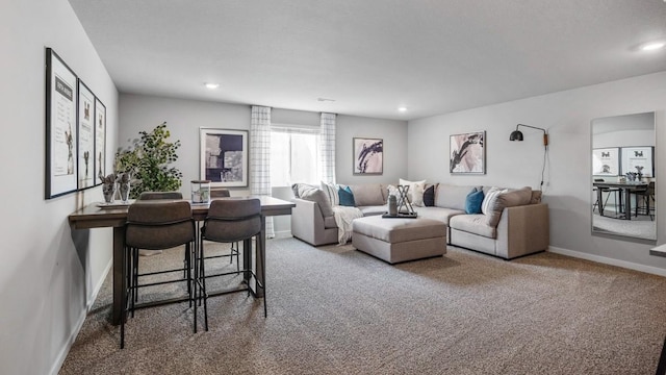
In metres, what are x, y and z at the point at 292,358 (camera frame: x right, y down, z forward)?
(-0.25, 1.05, 2.08)

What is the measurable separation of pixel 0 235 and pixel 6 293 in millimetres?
245

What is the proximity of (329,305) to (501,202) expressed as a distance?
2.70 metres

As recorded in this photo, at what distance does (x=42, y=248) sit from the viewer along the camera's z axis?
1.78 m

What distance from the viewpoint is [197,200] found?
2.94 meters

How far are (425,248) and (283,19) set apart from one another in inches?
121

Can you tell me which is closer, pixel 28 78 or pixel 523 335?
pixel 28 78

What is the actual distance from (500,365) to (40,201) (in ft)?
8.87

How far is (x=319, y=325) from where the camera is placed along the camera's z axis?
2.53 meters

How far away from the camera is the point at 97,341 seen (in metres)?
2.30

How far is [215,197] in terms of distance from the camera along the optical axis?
3664mm

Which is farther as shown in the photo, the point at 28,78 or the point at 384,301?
the point at 384,301

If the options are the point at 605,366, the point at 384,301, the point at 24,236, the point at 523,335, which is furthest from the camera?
the point at 384,301

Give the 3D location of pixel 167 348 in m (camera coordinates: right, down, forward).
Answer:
(-1.08, 1.04, 2.21)

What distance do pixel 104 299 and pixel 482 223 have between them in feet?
14.3

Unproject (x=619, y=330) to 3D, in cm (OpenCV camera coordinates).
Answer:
(205, 102, 243)

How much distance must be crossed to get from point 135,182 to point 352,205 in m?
3.31

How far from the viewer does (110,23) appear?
2525 millimetres

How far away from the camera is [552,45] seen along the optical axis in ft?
9.61

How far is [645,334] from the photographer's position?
7.77 ft

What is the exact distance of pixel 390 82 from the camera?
4180 millimetres

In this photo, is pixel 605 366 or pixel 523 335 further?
pixel 523 335

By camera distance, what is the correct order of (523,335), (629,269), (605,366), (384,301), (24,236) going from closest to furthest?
(24,236) < (605,366) < (523,335) < (384,301) < (629,269)
